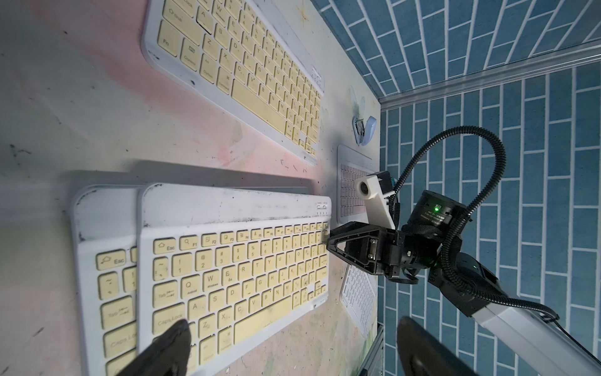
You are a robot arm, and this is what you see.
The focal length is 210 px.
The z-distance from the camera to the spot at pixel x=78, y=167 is 12.3cm.
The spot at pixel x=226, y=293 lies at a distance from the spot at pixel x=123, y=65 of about 17.6cm.
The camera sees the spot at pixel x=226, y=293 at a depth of 18.8cm.
